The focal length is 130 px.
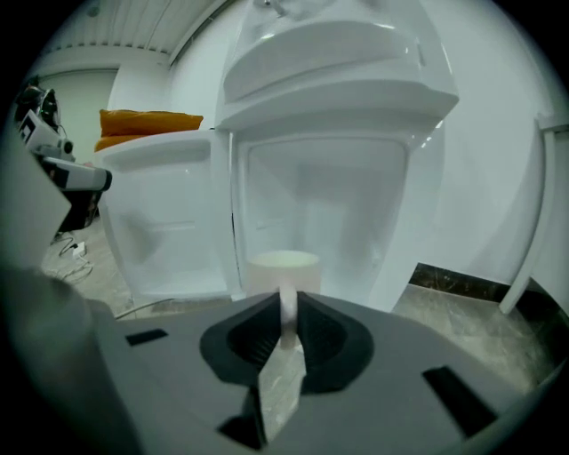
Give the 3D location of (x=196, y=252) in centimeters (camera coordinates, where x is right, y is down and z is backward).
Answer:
(-19.2, 5.6, -25.0)

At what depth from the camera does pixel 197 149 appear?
191mm

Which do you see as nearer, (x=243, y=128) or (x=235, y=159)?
(x=243, y=128)

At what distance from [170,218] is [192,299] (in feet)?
0.69

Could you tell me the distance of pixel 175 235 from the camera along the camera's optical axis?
0.22 m

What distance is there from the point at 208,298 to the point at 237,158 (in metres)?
0.33

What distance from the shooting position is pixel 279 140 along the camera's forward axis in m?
0.17

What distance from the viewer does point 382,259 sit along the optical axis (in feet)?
0.44

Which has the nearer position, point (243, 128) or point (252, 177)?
point (243, 128)

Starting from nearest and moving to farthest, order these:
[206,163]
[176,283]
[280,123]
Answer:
[280,123] → [206,163] → [176,283]

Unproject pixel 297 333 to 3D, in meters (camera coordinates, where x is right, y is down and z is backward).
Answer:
(0.008, 0.094, -0.098)

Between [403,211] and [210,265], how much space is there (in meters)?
0.34

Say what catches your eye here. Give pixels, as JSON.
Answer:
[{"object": "cup", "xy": [283, 266]}]

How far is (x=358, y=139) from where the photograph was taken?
0.12m

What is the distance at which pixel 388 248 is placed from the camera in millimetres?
126

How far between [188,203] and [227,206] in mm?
79

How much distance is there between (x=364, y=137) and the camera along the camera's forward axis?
0.11 meters

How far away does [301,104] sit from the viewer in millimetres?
112
